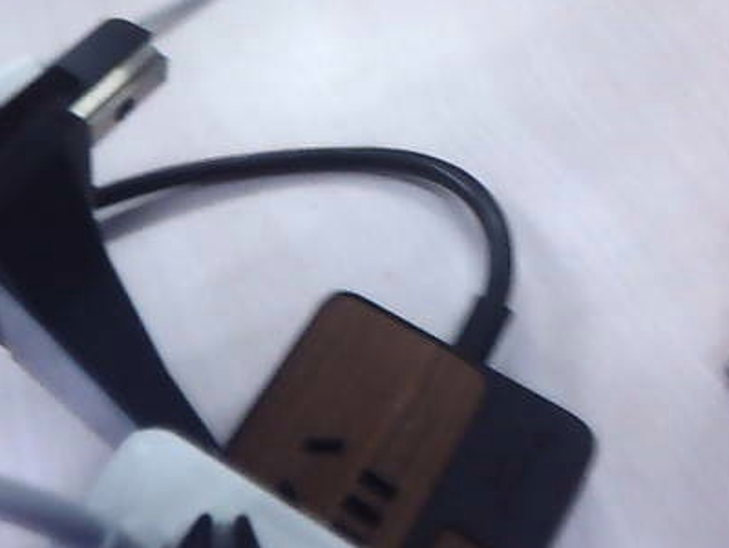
Query: whether the spot at pixel (702,393) is farther from the viewer than the spot at pixel (181,31)
Result: no
Query: Tell me the distance between the camera and the spot at pixel (726,382). (Unit: cm) Tell me briefly.
Result: 22.3 centimeters, roughly.
Query: Which one is more distant from the lens: the spot at pixel (50,351) or the spot at pixel (618,247)? Tell me briefly.
Result: The spot at pixel (618,247), by depth.
